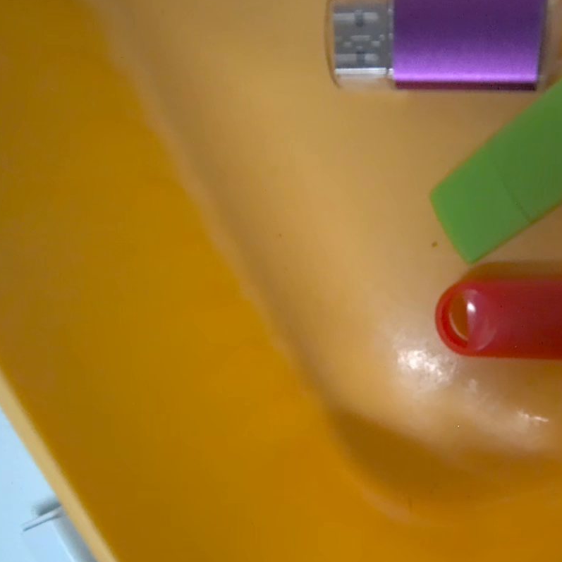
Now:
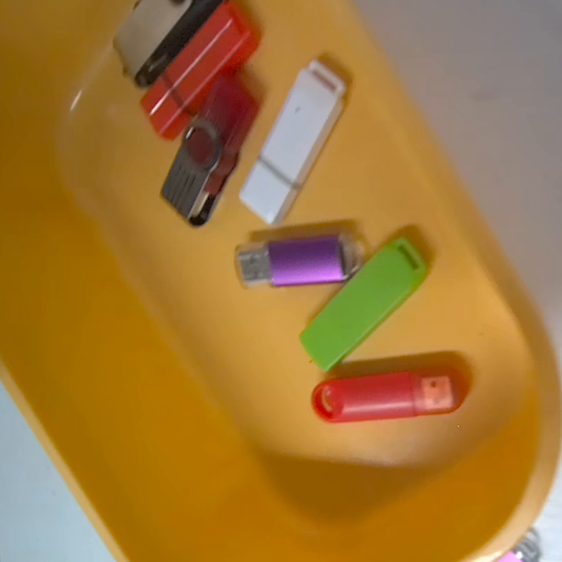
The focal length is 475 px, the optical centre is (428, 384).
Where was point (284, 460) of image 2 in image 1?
[359, 405]
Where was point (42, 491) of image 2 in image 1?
out of view
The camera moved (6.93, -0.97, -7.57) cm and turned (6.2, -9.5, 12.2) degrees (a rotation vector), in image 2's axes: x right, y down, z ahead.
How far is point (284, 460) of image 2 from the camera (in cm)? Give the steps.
Same point in image 1: (359, 405)
Lens distortion: small
With the camera's turn undone = (359, 405) rotated by (-6.2, 9.5, -12.2) degrees = (449, 462)
Parallax in x = 449 - 284 = 165 px
Pixels from centre = 449 - 428 = 21 px
Depth = (focal length * move right - pixels from centre * move ahead) / parallax = (475 * 6.93 - 21 * (-7.57)) / 165 = (3291.75 - (-158.97)) / 165 = 3450.72 / 165 = 20.9 cm
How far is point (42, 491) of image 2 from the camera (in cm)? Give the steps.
Same point in image 1: out of view, so can't triangulate
Estimated depth ~ 26.0 cm
